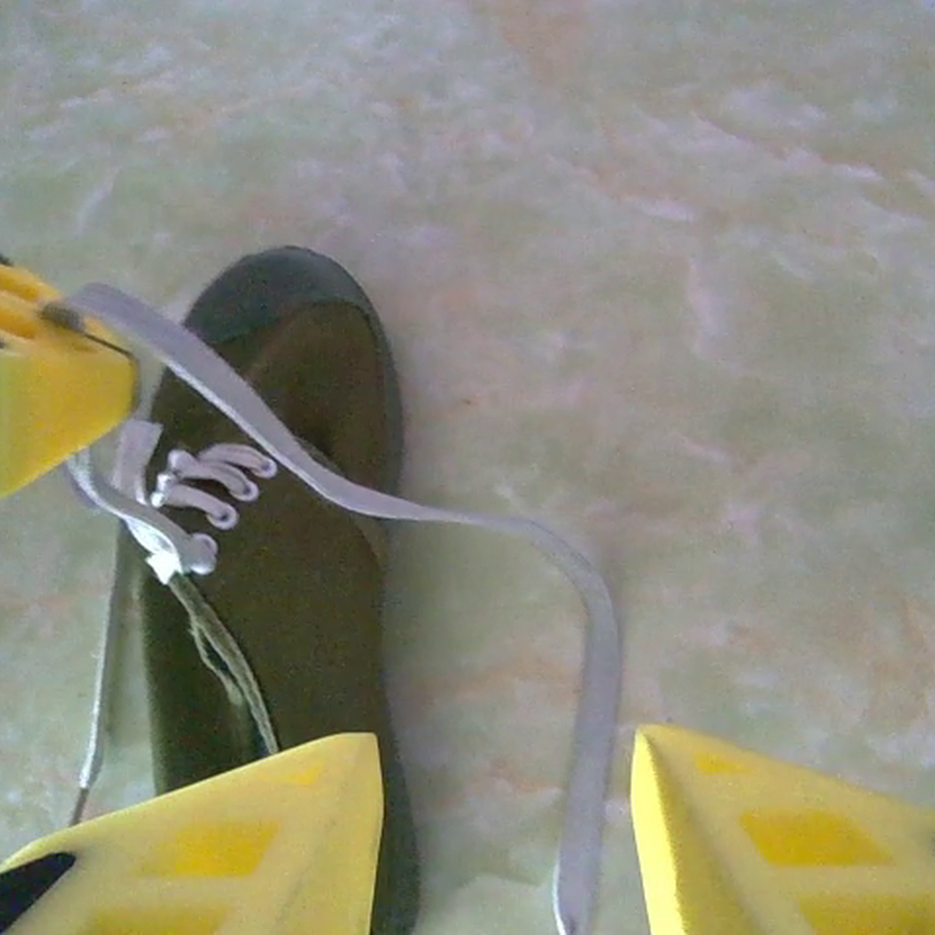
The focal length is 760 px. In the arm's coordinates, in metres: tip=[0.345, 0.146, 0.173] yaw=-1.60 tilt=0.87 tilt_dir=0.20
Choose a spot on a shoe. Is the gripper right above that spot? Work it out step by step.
Shoe: pixel (302, 526)
Going straight down, the gripper lands at: (639, 778)
Offset right in the image ~ -0.089 m
Offset up in the image ~ 0.072 m
Image right, in the arm's axes = (cos(yaw), sin(yaw)) = (cos(-1.60), sin(-1.60)) = (-0.029, -1.000)
Image up, in the arm's axes = (-sin(yaw), cos(yaw)) = (1.000, -0.029)
Move = offset right * image right + offset up * image up = -0.089 * (-0.029, -1.000) + 0.072 * (1.000, -0.029) = (0.075, 0.087) m
Target = tip + move = (0.345, 0.146) + (0.075, 0.087) = (0.420, 0.233) m
Distance to move = sqrt(0.075**2 + 0.087**2) = 0.115 m
Lined up (within 0.02 m)? 0.115 >= 0.02, so no
